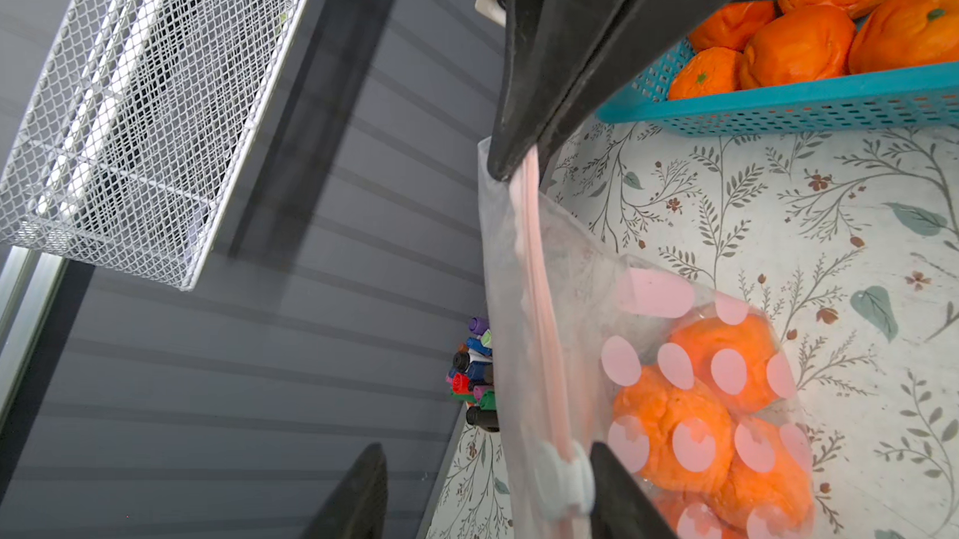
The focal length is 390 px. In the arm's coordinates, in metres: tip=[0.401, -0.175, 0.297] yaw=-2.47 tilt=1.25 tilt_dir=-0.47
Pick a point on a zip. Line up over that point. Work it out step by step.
Zip: at (533, 256)
Going straight down, the gripper lands at: (794, 485)
Offset right in the image ≈ 0.020 m, ignoring height (the point only appears left of the landing spot because of the viewpoint)
Offset up in the image ≈ 0.046 m
Image right, in the arm's axes = (cos(yaw), sin(yaw)) = (cos(-2.47), sin(-2.47)) = (-0.783, -0.622)
Image up, in the arm's axes = (-sin(yaw), cos(yaw)) = (0.622, -0.783)
Move = offset right × image right + offset up × image up = 0.020 × (-0.783, -0.622) + 0.046 × (0.622, -0.783) = (0.013, -0.048) m
New position = tip + move = (0.401, -0.175) + (0.013, -0.048) = (0.414, -0.223) m
Length of the move = √(0.013² + (-0.048)²) = 0.050 m
Lined up before moving (within 0.02 m)? 0.050 ≥ 0.02, so no
